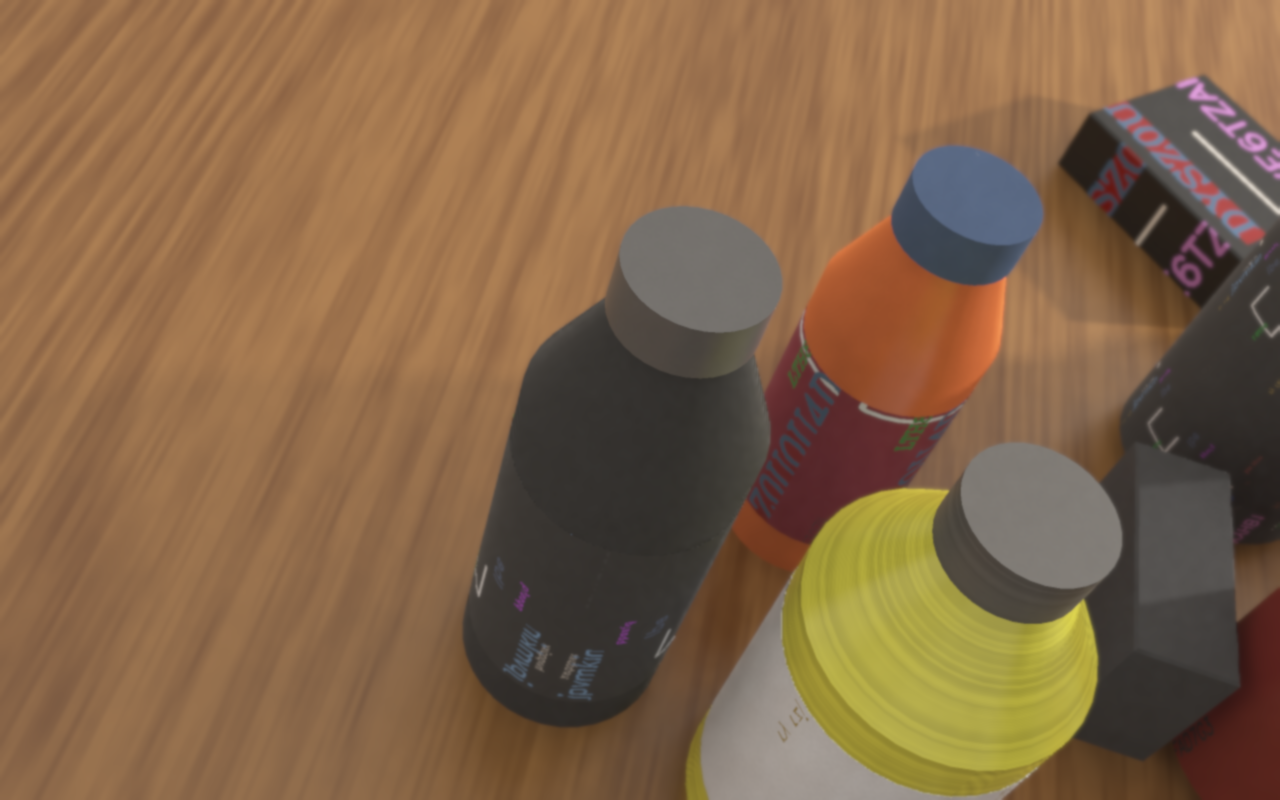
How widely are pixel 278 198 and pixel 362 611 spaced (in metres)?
0.144

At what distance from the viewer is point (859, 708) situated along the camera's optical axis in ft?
0.829

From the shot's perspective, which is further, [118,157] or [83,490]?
[118,157]

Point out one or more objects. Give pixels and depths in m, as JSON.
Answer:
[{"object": "bottle", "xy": [889, 347], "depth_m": 0.309}]

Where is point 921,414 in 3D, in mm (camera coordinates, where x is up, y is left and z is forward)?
(-3, -66, 322)

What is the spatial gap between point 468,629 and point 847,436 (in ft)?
0.343

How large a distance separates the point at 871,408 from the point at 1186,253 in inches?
8.61

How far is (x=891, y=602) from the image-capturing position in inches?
9.86

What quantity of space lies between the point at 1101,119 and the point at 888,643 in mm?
310

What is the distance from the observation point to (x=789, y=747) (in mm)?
276

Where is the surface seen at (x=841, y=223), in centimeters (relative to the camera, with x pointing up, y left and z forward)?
(6.1, -6.9, 47.0)

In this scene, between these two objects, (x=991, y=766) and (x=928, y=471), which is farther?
(x=928, y=471)

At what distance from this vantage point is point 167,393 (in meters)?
0.369

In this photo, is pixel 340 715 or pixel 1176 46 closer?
pixel 340 715

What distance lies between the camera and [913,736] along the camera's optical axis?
250mm

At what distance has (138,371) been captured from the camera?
1.218 ft

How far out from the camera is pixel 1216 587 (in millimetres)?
347

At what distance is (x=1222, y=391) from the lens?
38.5 centimetres
